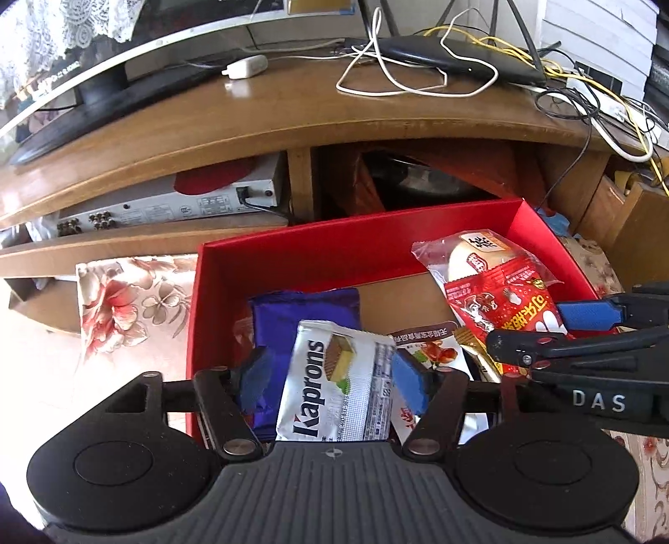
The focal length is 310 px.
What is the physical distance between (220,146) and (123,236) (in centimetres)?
15.3

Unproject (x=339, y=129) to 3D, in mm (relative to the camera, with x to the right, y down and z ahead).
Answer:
(4, -112, 209)

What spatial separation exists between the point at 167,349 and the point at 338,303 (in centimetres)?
15.4

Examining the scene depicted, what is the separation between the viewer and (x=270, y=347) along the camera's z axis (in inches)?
7.25

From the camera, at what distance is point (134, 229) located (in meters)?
0.267

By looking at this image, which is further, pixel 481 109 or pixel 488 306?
pixel 481 109

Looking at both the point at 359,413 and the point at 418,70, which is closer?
the point at 359,413

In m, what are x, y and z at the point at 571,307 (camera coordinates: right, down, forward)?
(0.145, 0.015, 0.151)

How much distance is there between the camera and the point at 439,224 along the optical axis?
245 millimetres

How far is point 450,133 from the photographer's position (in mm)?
220

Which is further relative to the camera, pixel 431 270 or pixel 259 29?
pixel 259 29

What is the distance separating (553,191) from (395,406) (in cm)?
46.1

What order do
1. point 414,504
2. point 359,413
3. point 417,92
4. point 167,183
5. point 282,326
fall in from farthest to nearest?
1. point 167,183
2. point 417,92
3. point 282,326
4. point 359,413
5. point 414,504

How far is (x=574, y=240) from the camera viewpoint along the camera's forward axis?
28.1 centimetres

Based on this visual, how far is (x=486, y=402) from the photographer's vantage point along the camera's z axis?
0.087 meters

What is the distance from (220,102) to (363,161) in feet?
0.539

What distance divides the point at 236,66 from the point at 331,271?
0.982 feet

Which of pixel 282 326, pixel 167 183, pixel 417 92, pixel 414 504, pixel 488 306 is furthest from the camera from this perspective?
pixel 167 183

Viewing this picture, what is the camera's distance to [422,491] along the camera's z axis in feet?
0.154

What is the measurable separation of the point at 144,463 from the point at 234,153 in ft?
0.694

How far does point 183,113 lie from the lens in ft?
0.856

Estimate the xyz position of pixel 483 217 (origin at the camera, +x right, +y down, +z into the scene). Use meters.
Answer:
(0.130, -0.057, 0.247)

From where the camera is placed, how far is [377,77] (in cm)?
28.7
